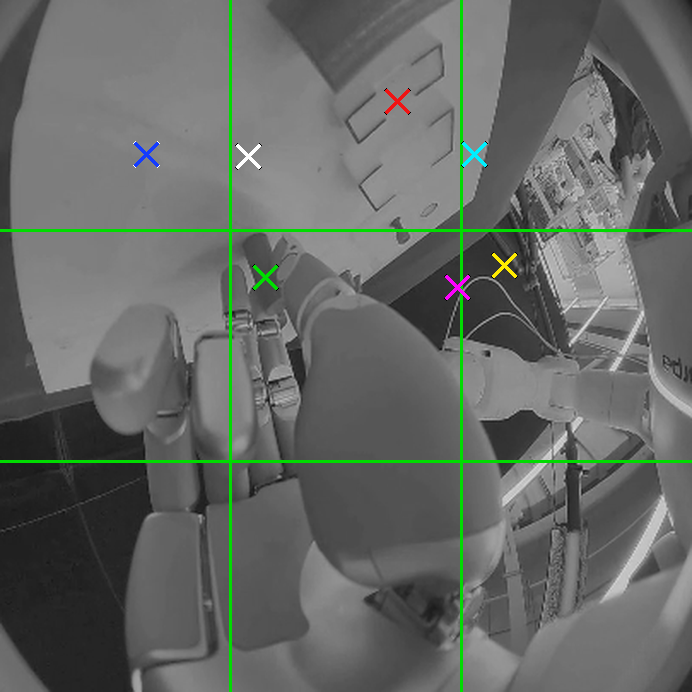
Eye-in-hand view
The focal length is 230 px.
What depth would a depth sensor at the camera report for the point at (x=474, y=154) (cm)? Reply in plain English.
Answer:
The range from the camera to the point at (x=474, y=154) is 17.9 centimeters.
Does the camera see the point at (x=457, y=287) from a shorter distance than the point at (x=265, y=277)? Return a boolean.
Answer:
false
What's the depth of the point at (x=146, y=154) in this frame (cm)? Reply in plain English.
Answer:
By my estimate, the point at (x=146, y=154) is 5.4 centimeters from the camera.
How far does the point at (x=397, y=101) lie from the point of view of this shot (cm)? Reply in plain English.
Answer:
The range from the camera to the point at (x=397, y=101) is 8.6 centimeters.
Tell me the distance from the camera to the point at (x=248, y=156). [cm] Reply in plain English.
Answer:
The camera sees the point at (x=248, y=156) at a depth of 8.7 centimeters.
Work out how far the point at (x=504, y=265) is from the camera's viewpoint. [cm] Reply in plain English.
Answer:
Relative to the camera, the point at (x=504, y=265) sits at a depth of 65.5 centimeters.
